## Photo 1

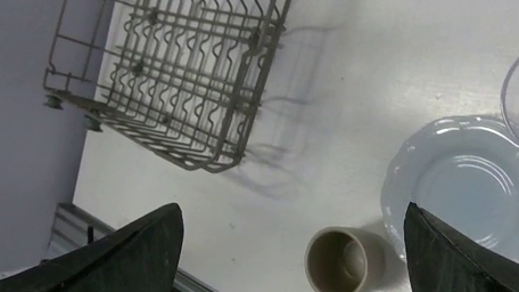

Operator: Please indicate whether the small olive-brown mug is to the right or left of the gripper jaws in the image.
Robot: right
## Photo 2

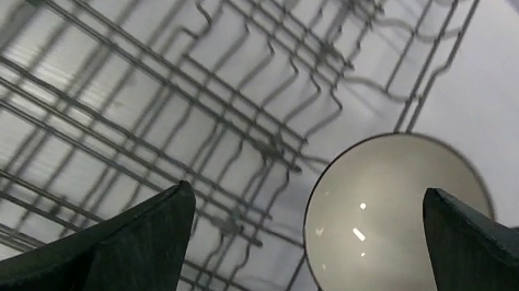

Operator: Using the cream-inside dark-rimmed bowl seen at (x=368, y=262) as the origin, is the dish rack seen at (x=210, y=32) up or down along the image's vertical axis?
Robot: up
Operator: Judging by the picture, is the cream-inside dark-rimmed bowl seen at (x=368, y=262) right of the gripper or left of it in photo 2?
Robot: right
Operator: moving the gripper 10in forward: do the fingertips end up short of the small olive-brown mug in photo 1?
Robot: nope
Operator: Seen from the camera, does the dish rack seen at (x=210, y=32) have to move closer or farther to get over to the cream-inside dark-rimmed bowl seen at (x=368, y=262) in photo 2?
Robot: closer
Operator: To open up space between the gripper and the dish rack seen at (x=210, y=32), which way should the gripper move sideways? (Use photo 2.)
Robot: right
